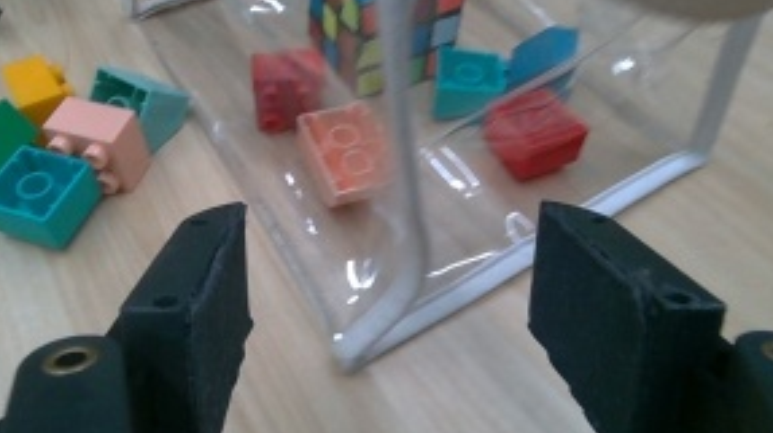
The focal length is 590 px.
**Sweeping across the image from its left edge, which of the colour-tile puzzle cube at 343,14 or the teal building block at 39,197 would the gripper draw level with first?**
The teal building block

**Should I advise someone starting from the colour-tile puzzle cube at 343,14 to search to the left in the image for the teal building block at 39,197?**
Yes

